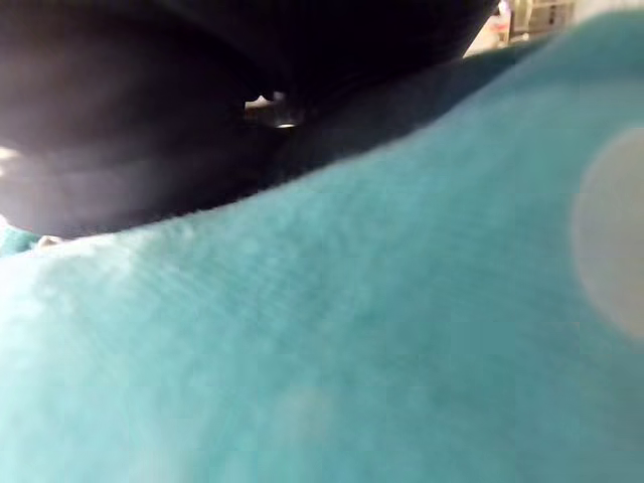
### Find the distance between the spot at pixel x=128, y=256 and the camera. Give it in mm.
35 millimetres

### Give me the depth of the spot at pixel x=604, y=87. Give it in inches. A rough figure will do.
2 inches

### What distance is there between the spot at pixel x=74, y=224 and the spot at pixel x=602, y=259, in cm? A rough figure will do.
9 centimetres

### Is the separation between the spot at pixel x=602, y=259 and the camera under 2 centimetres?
no

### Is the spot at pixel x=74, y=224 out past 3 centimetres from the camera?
yes

